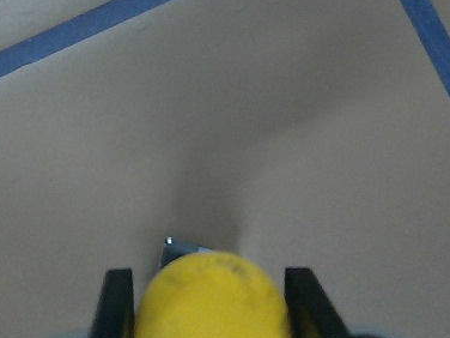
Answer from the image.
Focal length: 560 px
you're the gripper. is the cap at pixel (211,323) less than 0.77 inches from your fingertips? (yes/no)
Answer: Yes
